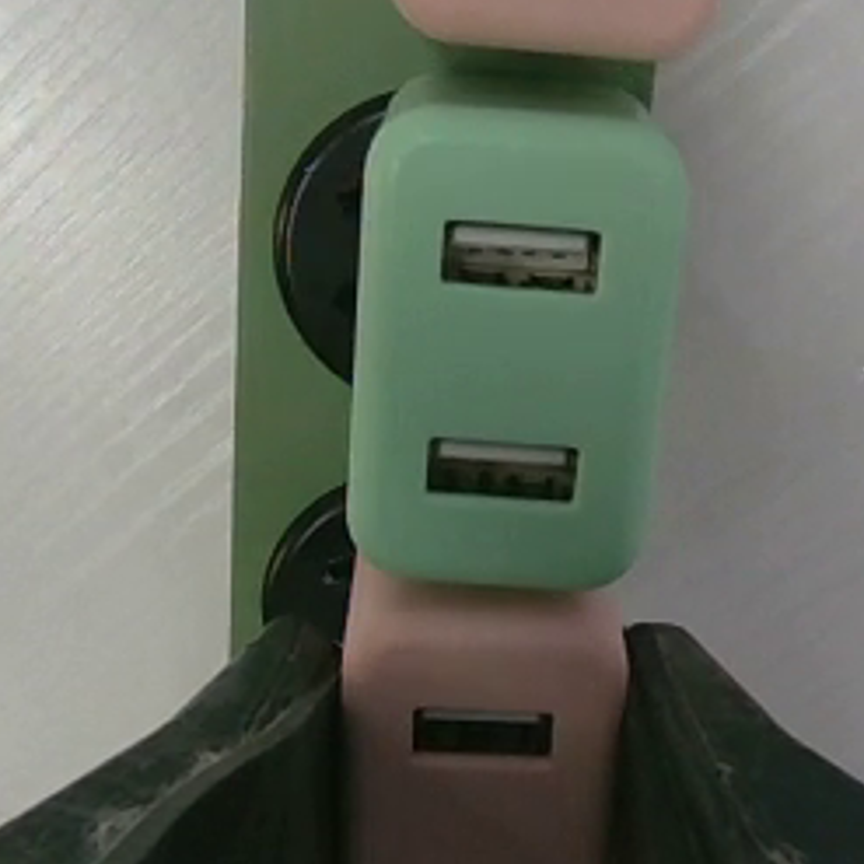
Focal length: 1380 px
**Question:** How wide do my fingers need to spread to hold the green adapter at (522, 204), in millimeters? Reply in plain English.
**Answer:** The green adapter at (522, 204) has a width of 24mm.

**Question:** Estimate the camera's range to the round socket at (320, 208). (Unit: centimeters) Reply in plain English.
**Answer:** Along the camera's viewing axis, the round socket at (320, 208) is 14.9cm out.

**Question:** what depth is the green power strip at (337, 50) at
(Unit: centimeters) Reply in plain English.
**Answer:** Relative to the camera, the green power strip at (337, 50) sits at a depth of 14.4cm.

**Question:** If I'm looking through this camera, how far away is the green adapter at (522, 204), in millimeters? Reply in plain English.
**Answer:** The distance between the lens and the green adapter at (522, 204) is 102mm.

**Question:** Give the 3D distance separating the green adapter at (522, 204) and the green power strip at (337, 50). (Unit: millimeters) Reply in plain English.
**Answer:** From the green adapter at (522, 204) to the green power strip at (337, 50) it is 52mm.

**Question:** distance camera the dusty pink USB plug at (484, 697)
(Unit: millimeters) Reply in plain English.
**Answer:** The camera sees the dusty pink USB plug at (484, 697) at a depth of 118mm.

